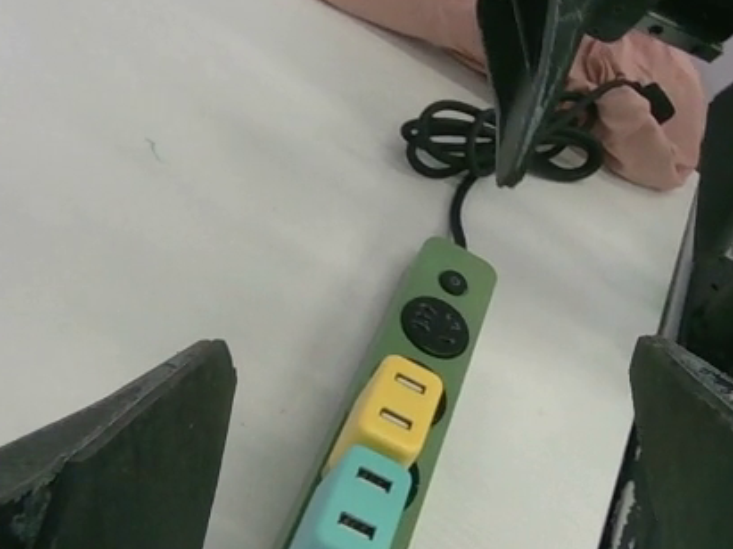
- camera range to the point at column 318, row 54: 55.3 cm
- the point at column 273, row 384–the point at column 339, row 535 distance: 13.0 cm
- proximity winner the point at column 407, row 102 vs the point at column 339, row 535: the point at column 339, row 535
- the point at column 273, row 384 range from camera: 36.2 cm
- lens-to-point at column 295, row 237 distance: 42.7 cm
